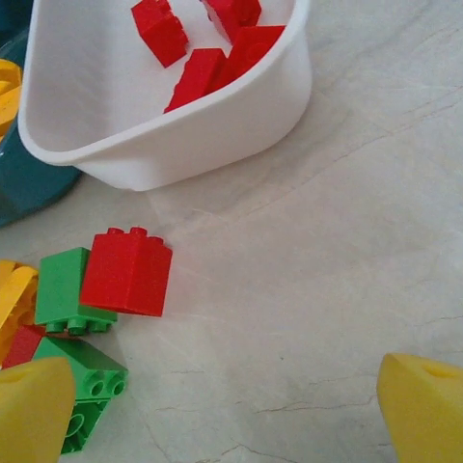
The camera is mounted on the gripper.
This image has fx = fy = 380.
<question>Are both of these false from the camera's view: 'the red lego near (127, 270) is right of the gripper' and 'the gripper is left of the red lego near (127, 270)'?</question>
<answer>yes</answer>
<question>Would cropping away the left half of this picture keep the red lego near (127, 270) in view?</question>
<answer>no</answer>
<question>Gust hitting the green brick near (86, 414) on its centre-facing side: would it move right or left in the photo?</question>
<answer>left</answer>
